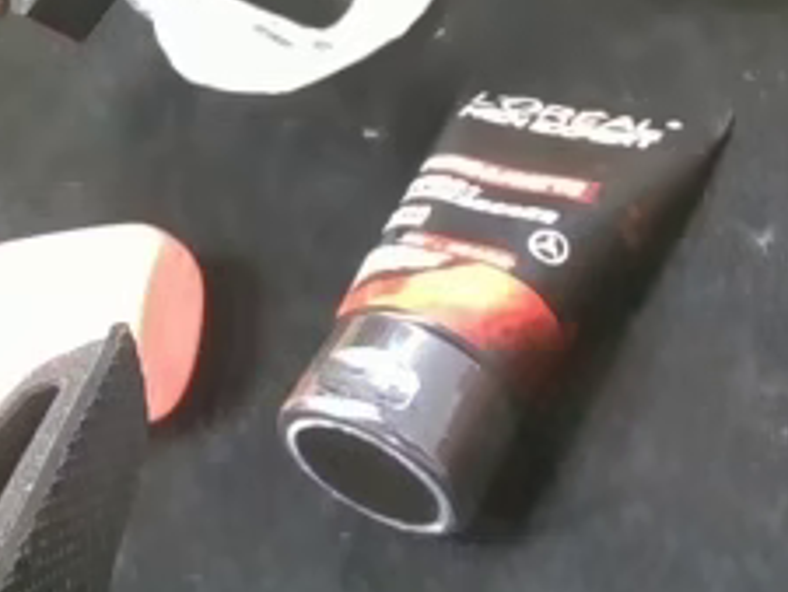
Input: Placing a thin print of this photo face up on a lightbox and looking down, which side would the tube appear on: left or right?
Output: Right.
Input: Which side of the tube do I nudge, left or right, so it ends up farther from the middle of the image?
Output: Left.
